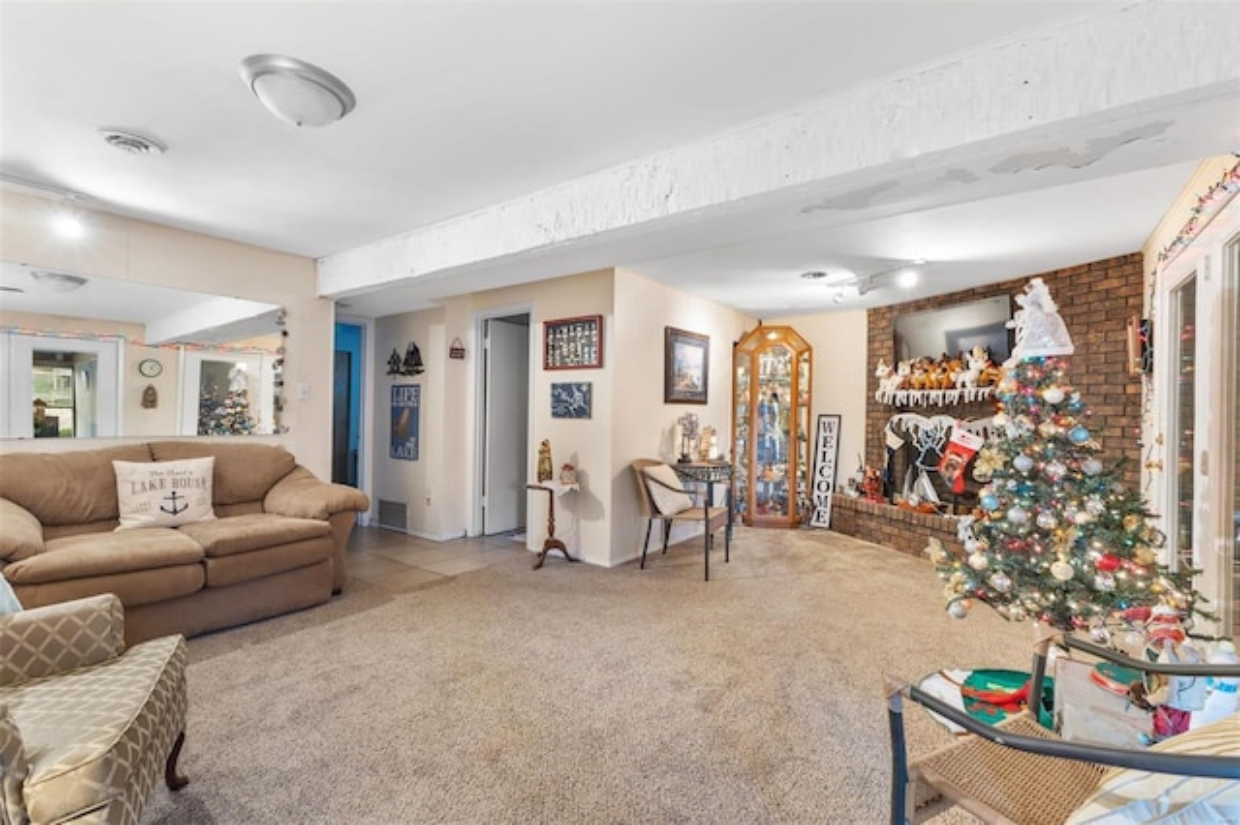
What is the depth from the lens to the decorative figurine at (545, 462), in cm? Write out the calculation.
Edge pixels: (545, 438), (545, 481)
Real size parallel to the image plane ≈ 35.3 cm
Size in pixels = 481 - 438 = 43 px
Focal length ≈ 560 px
Distance = focal length * real size / size in pixels = 560 * 35.3 / 43 = 459.7 cm
